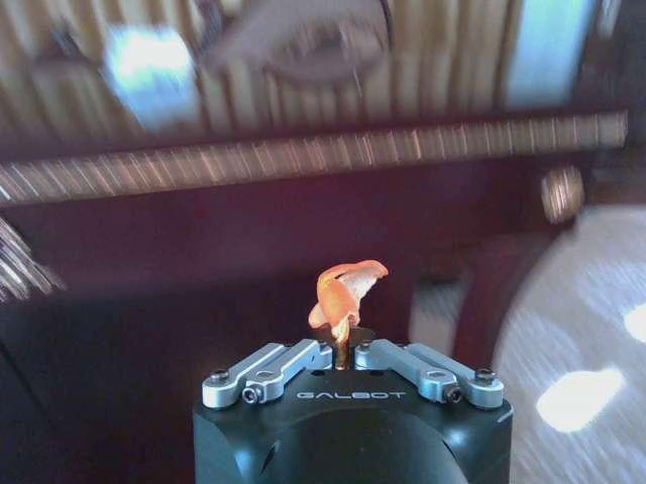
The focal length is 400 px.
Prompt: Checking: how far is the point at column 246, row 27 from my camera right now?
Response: 1.45 m

